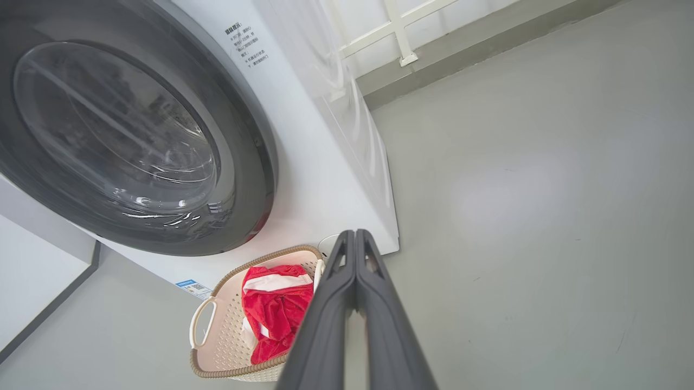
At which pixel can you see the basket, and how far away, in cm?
[217, 347], 56.3 cm

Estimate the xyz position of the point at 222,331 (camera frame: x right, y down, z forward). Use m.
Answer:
(-0.274, 0.261, 0.590)

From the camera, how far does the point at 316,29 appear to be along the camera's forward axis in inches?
20.56

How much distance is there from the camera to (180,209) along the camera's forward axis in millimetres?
514

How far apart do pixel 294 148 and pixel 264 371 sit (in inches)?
14.70

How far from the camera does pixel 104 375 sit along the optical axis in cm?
84.4

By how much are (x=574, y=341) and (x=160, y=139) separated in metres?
0.720

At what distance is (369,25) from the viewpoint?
112.1 cm

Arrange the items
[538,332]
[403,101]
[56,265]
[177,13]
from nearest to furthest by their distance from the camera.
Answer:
[177,13] < [538,332] < [403,101] < [56,265]

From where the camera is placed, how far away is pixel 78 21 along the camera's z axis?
0.278 metres

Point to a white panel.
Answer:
[32,260]

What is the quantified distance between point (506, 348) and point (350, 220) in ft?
1.084

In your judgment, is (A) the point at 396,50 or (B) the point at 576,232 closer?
(B) the point at 576,232

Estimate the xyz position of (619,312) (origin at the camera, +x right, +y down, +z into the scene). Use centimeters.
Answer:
(39.4, 14.0, 36.1)

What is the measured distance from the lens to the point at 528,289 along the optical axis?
1.451ft

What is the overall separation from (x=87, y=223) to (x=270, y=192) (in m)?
0.394

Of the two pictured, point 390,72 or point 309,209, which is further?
point 390,72

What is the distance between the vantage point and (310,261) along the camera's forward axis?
57.1 cm

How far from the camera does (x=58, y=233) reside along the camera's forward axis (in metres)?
1.446
